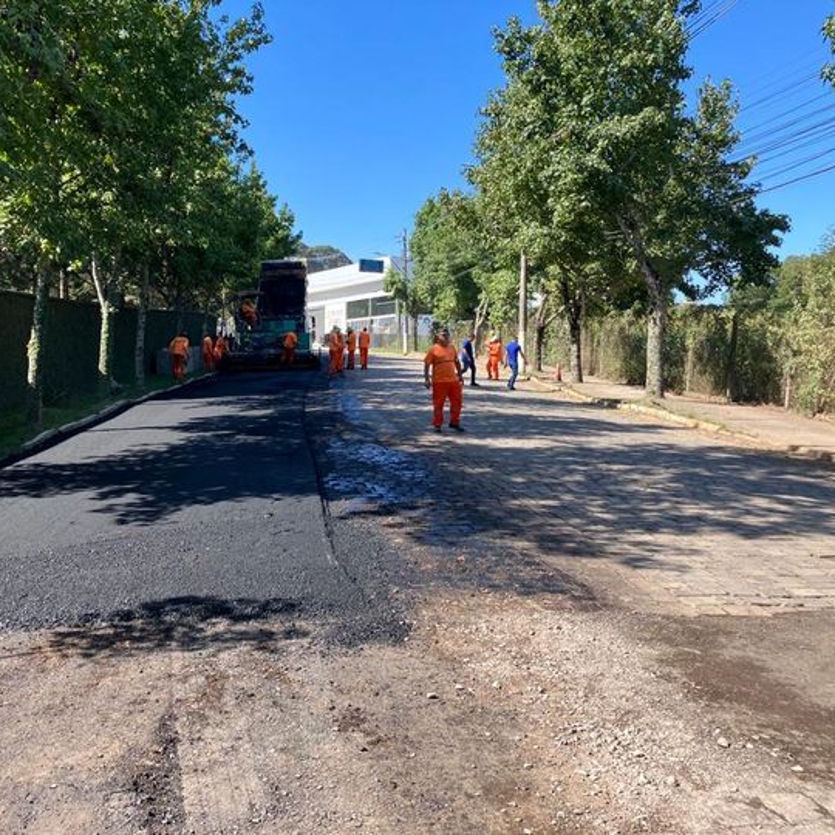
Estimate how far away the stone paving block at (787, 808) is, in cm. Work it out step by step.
Edges: (759, 797), (823, 817)
True size: about 24.2 cm
Size in the image = sqrt((823 - 759)^2 + (817 - 797)^2) = 67 px
Focal length: about 790 px
Depth = focal length * true size / size in the image = 790 * 24.2 / 67 = 285.3 cm
